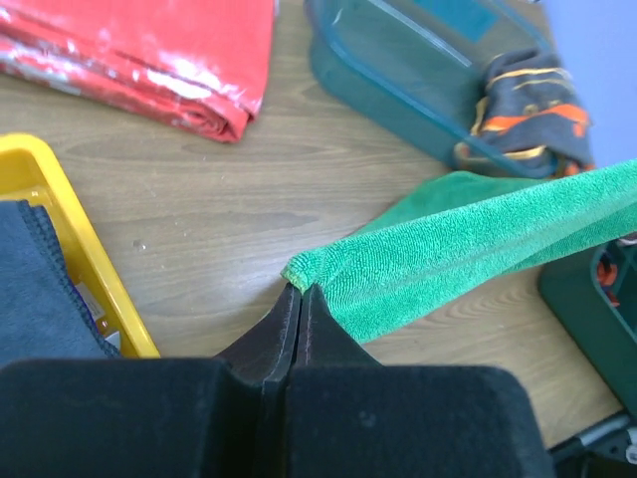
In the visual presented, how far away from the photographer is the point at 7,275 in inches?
7.48

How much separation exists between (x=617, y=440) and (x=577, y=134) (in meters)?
0.411

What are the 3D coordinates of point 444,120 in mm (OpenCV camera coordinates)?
(132, -131, 414)

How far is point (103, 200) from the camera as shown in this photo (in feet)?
1.093

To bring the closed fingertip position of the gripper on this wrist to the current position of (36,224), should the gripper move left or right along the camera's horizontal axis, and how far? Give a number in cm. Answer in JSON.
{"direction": "left", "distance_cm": 14.4}

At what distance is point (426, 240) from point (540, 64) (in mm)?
494

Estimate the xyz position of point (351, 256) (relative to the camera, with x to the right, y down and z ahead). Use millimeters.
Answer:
(12, 5, 158)

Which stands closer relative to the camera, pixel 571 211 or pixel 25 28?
pixel 571 211

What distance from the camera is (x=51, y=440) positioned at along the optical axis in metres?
0.030

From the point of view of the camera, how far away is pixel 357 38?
1.668 ft

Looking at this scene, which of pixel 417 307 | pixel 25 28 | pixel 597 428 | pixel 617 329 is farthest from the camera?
pixel 597 428

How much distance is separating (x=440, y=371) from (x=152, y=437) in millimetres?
24

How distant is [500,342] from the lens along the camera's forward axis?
48.4 centimetres

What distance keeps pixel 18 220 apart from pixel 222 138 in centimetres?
21.5

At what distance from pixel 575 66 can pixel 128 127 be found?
2.595ft

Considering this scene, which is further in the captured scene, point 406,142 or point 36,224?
point 406,142

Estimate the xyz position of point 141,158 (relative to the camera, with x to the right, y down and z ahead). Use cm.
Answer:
(-16.4, -7.8, 35.5)

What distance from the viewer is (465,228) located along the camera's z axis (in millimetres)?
175

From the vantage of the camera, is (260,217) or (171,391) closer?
(171,391)

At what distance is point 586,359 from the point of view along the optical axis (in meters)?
0.544

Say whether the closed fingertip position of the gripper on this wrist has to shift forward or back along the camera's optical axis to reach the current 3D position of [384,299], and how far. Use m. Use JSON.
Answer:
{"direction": "forward", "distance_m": 0.022}

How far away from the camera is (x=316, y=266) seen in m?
0.147

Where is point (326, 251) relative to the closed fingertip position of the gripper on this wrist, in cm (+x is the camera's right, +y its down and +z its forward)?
(0.9, -1.6, 0.6)

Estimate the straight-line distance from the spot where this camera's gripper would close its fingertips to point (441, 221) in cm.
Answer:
7.2

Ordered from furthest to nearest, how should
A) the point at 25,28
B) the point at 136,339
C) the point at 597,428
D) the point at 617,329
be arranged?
the point at 597,428, the point at 617,329, the point at 25,28, the point at 136,339

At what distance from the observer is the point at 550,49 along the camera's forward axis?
0.532 m

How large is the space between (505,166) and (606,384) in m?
0.365
